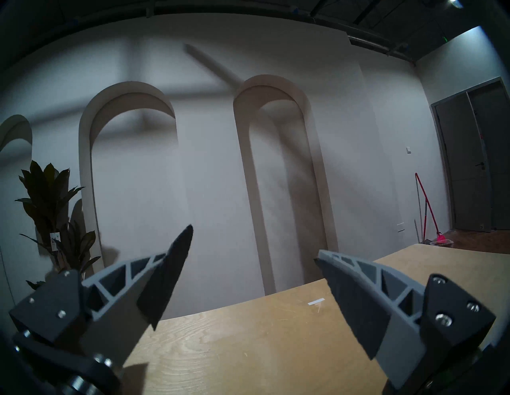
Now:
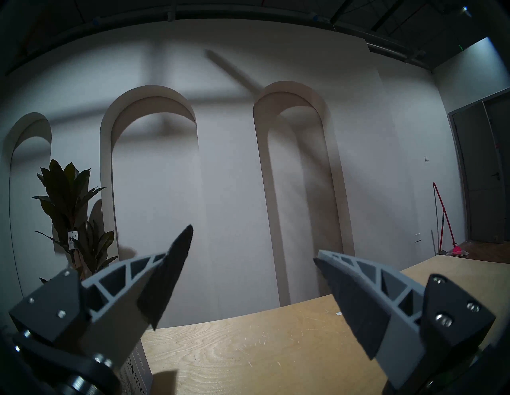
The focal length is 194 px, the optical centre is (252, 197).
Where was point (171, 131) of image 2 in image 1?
[150, 128]
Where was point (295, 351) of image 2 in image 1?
[264, 341]
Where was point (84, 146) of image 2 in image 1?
[64, 146]
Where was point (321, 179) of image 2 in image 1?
[303, 172]
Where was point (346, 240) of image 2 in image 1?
[329, 232]
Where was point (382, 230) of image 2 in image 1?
[365, 221]
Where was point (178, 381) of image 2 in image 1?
[147, 374]
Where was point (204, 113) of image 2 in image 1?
[183, 108]
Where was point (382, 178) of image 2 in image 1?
[363, 170]
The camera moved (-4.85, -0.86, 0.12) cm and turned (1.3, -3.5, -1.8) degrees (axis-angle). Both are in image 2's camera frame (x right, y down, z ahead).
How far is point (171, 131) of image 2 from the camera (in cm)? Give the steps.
Same point in image 1: (150, 128)
Lens distortion: small
With the camera's turn undone = (150, 128) rotated by (-1.3, 3.5, 1.8) degrees = (167, 132)
Parallax in x = 167 - 171 = -4 px, too small to triangulate
Estimated depth: about 170.6 cm
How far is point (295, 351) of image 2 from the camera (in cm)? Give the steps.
Same point in image 1: (264, 341)
Lens distortion: too large to triangulate
Estimated depth: about 33.9 cm
